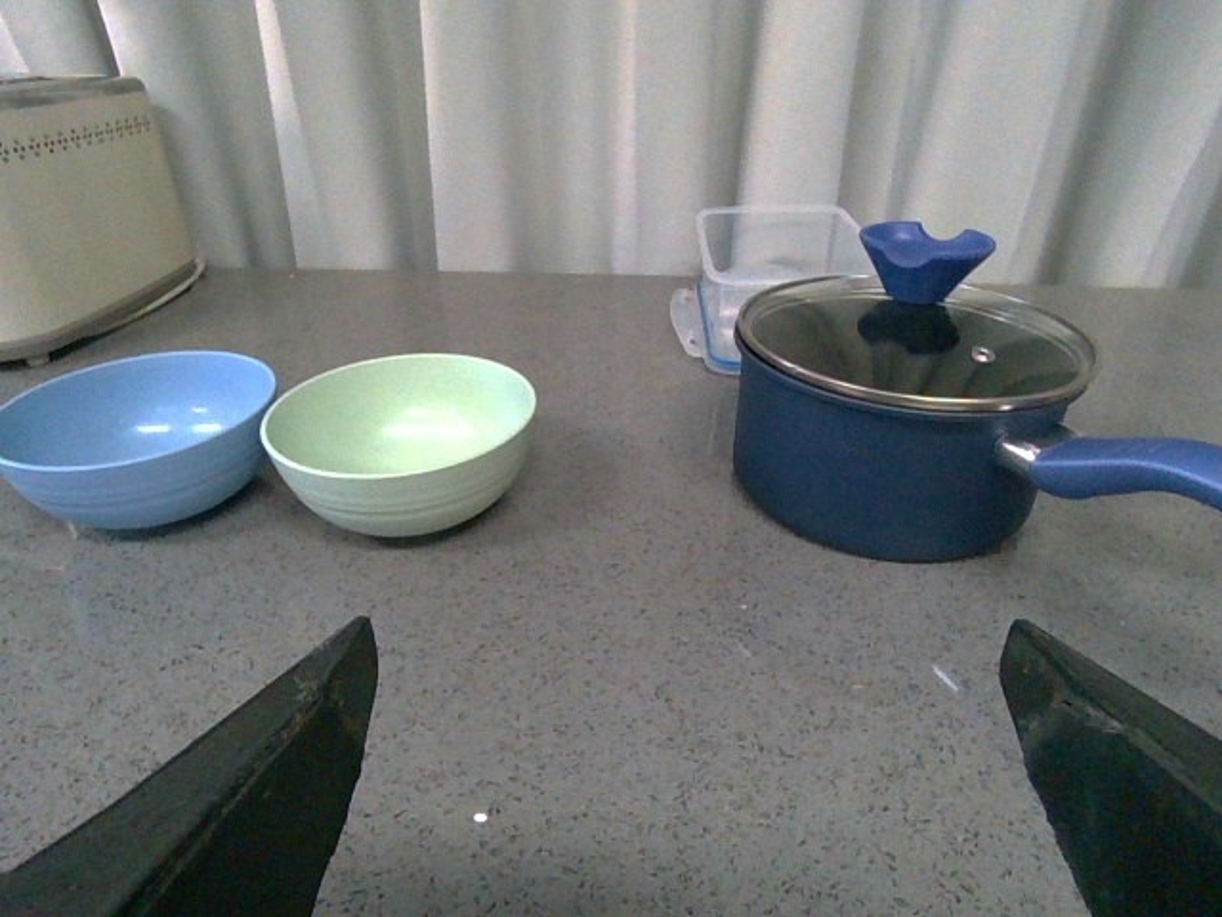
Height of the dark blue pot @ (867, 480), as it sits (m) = 0.08
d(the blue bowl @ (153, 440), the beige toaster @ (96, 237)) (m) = 0.28
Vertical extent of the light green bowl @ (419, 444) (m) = 0.06
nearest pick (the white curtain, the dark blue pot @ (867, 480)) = dark blue pot
